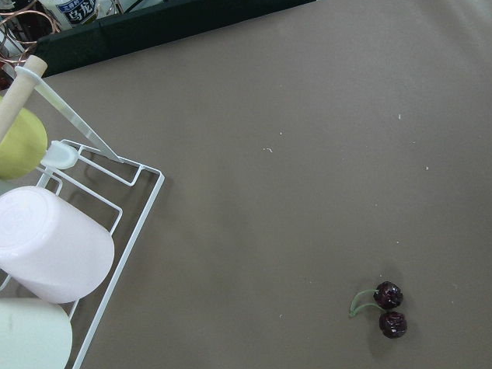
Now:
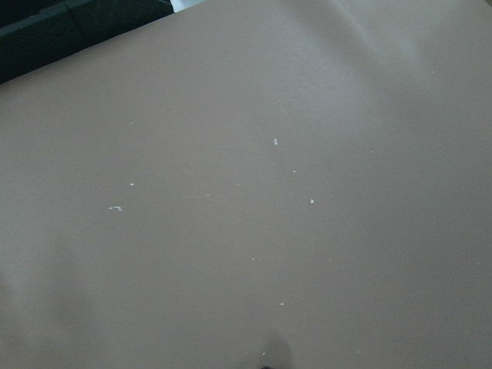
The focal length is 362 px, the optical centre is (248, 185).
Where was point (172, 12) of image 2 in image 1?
[315, 0]
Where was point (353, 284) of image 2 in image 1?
[456, 236]
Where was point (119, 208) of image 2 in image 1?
[270, 150]
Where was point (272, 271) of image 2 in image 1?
[391, 216]
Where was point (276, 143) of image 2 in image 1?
[400, 118]
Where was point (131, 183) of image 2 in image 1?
[280, 132]
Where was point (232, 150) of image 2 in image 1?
[363, 118]
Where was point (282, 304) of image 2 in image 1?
[398, 242]
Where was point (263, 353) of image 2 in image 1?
[381, 276]
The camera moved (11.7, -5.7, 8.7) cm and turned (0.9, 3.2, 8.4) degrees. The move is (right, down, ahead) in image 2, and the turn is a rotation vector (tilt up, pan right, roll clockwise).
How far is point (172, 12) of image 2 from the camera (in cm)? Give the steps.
In image 1: (315, 0)
Lens distortion: small
Corrected for the turn = (315, 0) rotated by (-0.9, -3.2, -8.4) degrees = (267, 2)
Disparity in x = 267 − 172 = 95 px
Pixels from centre = 267 − 248 = 19 px
Depth = (focal length × move right − pixels from centre × move ahead) / disparity = (362 × 11.7 − 19 × 8.7) / 95 = (4235.4 − 165.3) / 95 = 4070.1 / 95 = 42.8 cm
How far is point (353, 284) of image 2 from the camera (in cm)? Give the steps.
In image 1: (456, 236)
Lens distortion: small
Corrected for the turn = (456, 236) rotated by (-0.9, -3.2, -8.4) degrees = (436, 212)
Disparity in x = 436 − 353 = 83 px
Pixels from centre = 436 − 248 = 188 px
Depth = (focal length × move right − pixels from centre × move ahead) / disparity = (362 × 11.7 − 188 × 8.7) / 83 = (4235.4 − 1635.6) / 83 = 2599.8 / 83 = 31.3 cm
